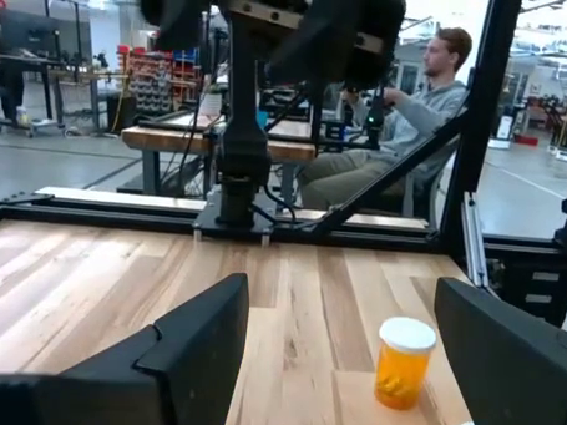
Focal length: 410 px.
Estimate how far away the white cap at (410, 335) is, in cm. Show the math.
Actual size ≈ 4.5 cm
Endpoints: (381, 328), (435, 342)
Size in pixels = sqrt((435 - 381)^2 + (342 - 328)^2) = 56 px
Distance from the camera = focal length * actual size / size in pixels = 410 * 4.5 / 56 = 32.9 cm
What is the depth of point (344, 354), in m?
0.410
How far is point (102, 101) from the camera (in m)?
5.230
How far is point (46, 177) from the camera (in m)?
3.346
